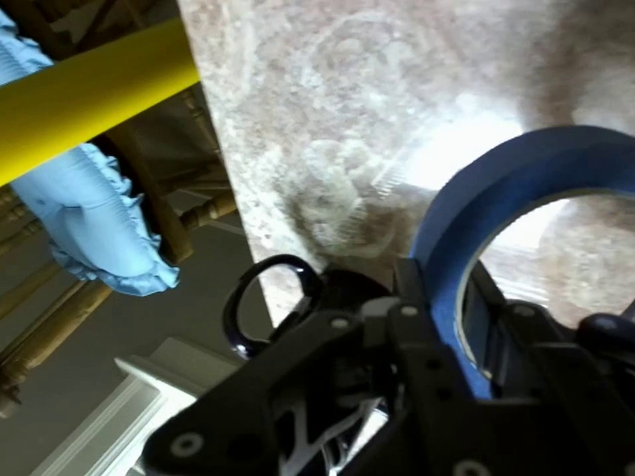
Q: What is the distance between the camera and pixel (591, 382)?
A: Approximately 89 mm.
Q: Please give distance of pixel (14, 166) from pixel (247, 215).
A: Approximately 204 mm.
Q: Please report the distance between the lens and pixel (565, 140).
A: Approximately 144 mm.
